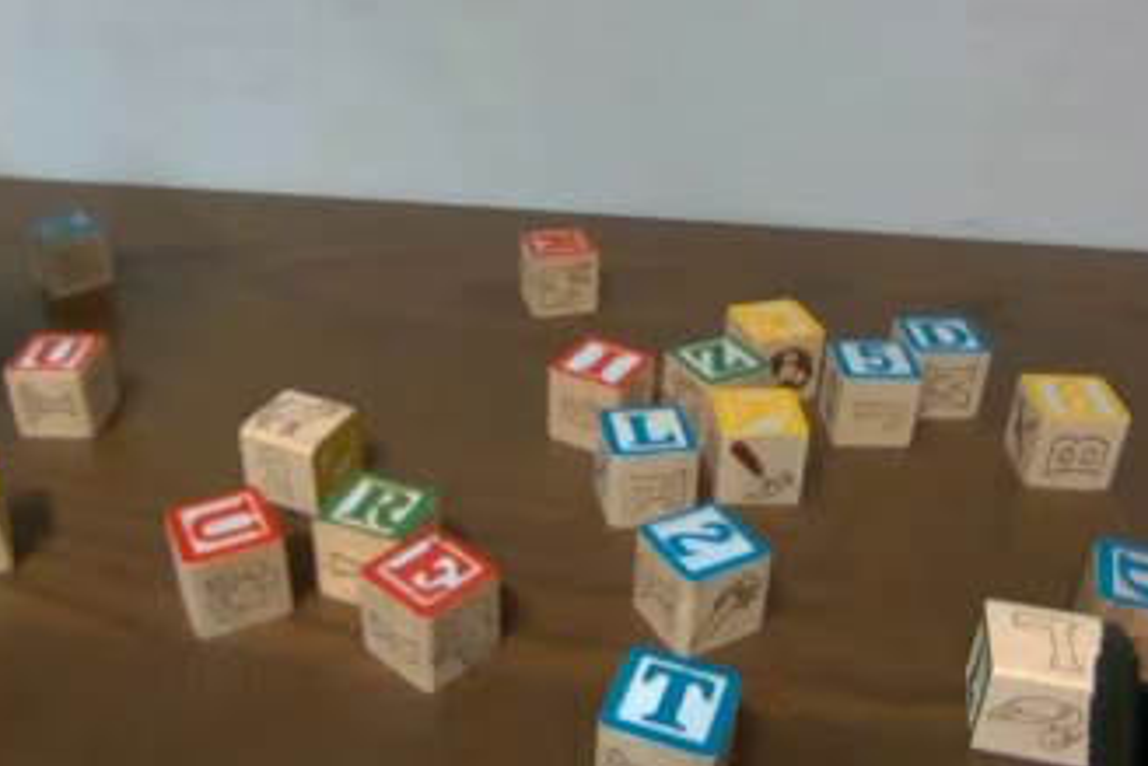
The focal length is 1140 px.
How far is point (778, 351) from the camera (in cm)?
44.2
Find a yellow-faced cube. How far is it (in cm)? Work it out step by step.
Pixel: (1065, 414)
Opposite edges: (1067, 376), (1067, 487)
Span in the image = 487 - 376 = 111 px
True span ≈ 4.0 cm
Depth = focal length * true span / span in the image = 1140 * 4.0 / 111 = 41.1 cm
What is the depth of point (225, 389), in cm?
47.2
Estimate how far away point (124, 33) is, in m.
0.621
